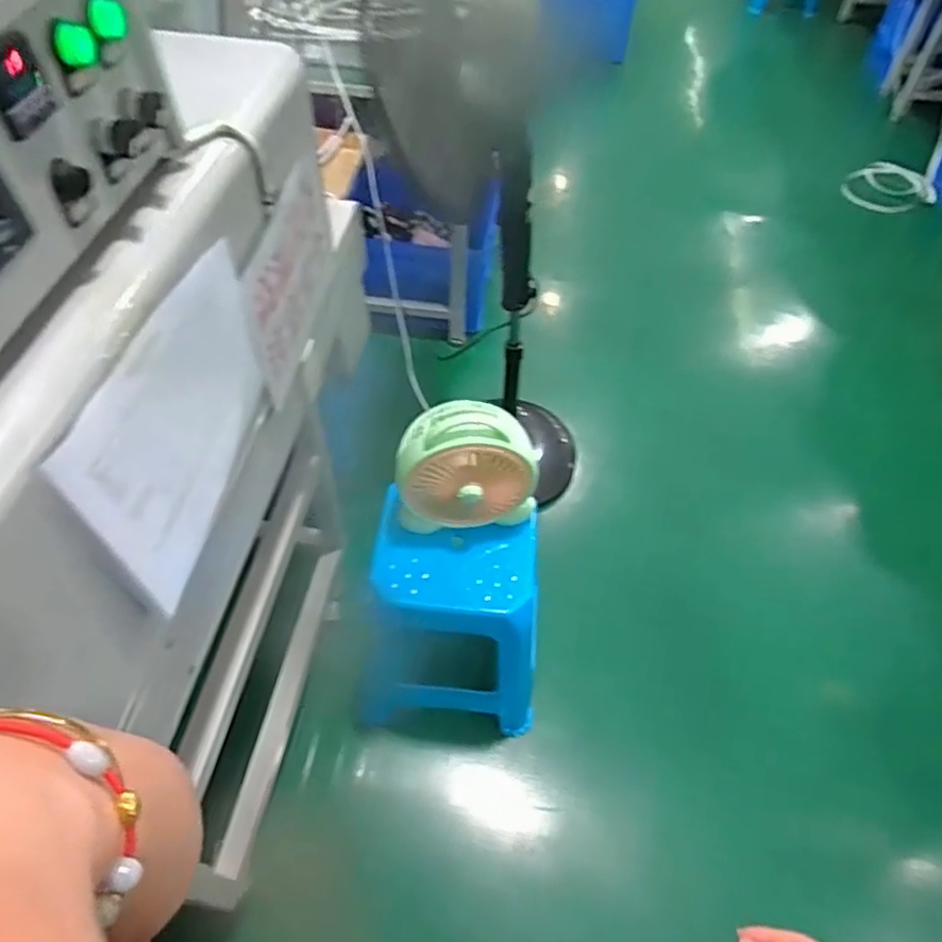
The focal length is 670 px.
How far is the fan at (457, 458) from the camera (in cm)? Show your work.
Edge pixels: (395, 466), (538, 466)
Real size ≈ 22.4 cm
Apparent size = 538 − 395 = 143 px
Depth = focal length × real size ÷ apparent size = 670 × 22.4 ÷ 143 = 105.0 cm
